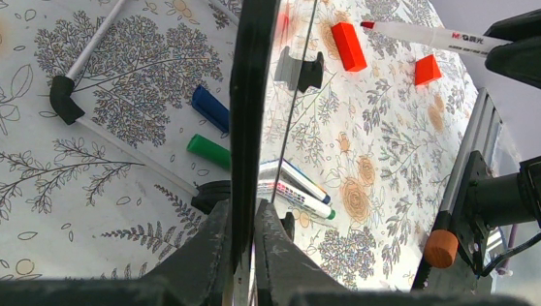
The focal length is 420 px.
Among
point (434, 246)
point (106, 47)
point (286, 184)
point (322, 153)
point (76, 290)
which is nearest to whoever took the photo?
point (76, 290)

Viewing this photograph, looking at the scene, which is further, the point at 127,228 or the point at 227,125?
the point at 227,125

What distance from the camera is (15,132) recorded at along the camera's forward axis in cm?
19.4

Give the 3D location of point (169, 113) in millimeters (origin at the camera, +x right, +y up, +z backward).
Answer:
(-65, 25, -262)

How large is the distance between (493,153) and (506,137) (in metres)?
0.112

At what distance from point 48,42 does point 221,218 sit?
0.165m

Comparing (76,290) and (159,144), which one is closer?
(76,290)

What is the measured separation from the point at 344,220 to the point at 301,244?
2.51 inches

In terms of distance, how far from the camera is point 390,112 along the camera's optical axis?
48.6cm

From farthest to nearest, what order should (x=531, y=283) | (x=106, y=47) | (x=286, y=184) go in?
(x=531, y=283) → (x=286, y=184) → (x=106, y=47)

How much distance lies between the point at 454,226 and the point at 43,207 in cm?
44.0

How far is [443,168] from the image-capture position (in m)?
0.546

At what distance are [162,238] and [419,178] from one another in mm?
347

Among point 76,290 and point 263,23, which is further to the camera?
point 263,23

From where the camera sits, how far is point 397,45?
0.561 meters

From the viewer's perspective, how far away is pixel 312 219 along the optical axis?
332 millimetres

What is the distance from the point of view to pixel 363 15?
1.684ft

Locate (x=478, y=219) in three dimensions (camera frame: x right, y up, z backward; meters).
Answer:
(0.263, -0.084, -0.539)

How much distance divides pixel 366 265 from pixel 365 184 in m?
0.079

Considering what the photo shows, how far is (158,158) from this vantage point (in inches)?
9.72

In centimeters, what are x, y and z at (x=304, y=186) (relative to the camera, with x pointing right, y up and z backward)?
(2.6, -2.6, -32.2)

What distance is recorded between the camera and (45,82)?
0.211 meters

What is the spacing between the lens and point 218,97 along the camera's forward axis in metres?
0.298
